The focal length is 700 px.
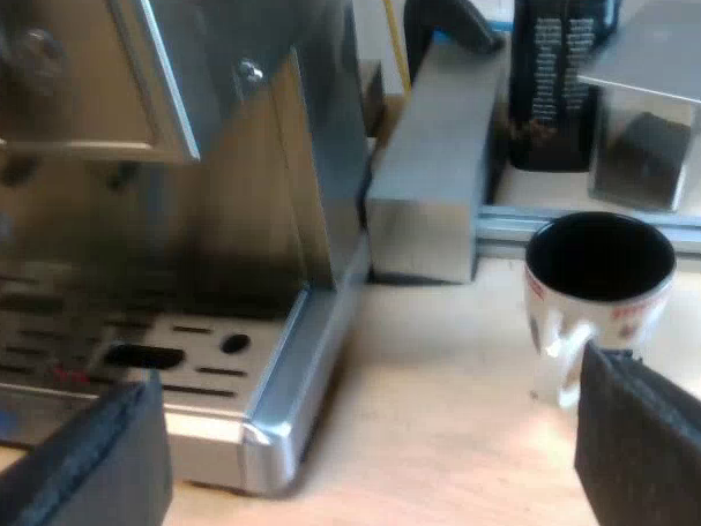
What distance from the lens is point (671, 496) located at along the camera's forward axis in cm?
8.2

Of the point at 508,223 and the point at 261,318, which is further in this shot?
the point at 508,223

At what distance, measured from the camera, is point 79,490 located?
74mm

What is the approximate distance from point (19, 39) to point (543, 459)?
1.124ft

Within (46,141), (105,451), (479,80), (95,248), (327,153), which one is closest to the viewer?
(105,451)

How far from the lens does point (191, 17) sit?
277mm

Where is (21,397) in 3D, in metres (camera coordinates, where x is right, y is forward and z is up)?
(-0.202, 0.439, -0.083)

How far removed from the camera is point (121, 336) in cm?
46.7

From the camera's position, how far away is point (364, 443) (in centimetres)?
44.0

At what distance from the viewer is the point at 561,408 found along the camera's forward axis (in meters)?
0.44

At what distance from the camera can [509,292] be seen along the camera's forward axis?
525 mm

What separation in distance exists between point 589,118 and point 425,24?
0.624 feet

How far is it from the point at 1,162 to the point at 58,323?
0.376 feet

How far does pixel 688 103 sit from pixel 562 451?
0.784ft

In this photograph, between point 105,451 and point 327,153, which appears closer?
point 105,451

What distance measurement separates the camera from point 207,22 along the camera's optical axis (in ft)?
0.95

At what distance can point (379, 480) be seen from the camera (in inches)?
16.48

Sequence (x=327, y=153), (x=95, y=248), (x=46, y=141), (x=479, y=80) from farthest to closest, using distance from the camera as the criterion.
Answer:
1. (x=479, y=80)
2. (x=95, y=248)
3. (x=327, y=153)
4. (x=46, y=141)

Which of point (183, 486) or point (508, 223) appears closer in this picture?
point (183, 486)

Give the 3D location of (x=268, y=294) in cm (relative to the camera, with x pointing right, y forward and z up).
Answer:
(-5.5, 47.6, -2.2)

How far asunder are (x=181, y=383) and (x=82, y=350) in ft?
0.27

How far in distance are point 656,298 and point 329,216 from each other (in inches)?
7.69

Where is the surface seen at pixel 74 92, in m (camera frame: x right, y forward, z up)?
(-0.107, 0.279, 0.066)
